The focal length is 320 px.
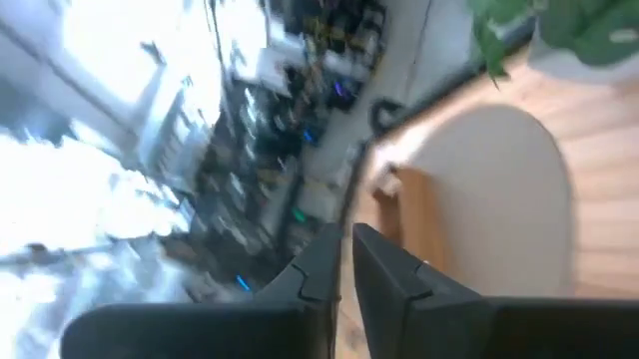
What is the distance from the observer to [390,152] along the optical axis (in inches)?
26.53

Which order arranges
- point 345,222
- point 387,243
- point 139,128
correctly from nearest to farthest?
1. point 387,243
2. point 345,222
3. point 139,128

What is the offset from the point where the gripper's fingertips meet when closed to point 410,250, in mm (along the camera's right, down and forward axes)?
(97, 60, 256)

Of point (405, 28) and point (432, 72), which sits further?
point (405, 28)

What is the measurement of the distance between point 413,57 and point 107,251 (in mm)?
4314

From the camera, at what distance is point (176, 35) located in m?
4.017

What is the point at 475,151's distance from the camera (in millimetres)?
392

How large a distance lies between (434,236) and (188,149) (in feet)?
14.853

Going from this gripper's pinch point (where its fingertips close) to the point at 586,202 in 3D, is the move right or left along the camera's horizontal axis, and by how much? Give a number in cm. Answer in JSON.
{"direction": "right", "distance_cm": 19.2}

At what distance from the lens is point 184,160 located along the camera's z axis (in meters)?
4.471

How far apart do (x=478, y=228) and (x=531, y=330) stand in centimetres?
34.2

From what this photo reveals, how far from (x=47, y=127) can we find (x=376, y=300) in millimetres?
4120

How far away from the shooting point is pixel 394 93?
12.208 ft

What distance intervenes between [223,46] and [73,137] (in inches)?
86.21

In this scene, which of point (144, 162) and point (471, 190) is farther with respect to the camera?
point (144, 162)

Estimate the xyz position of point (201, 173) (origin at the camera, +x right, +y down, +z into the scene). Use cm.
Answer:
(-166.3, -12.6, 468.1)

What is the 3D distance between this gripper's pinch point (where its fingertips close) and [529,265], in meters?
0.237

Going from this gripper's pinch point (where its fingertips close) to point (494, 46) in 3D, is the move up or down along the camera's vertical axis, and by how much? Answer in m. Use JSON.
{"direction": "up", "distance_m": 0.107}

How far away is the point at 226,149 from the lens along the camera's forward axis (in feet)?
15.863

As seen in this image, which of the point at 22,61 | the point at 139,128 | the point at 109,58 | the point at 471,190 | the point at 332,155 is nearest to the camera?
the point at 471,190

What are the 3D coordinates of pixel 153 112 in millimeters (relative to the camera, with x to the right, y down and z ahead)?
(-2055, -879, 4065)

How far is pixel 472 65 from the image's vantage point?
43.1cm

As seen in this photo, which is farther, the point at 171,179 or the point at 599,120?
the point at 171,179

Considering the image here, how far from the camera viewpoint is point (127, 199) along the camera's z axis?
4.083 metres

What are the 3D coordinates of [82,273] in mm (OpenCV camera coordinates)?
(-2849, 1123, 3907)

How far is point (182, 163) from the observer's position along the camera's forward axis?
4.460 meters

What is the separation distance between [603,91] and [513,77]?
0.403ft
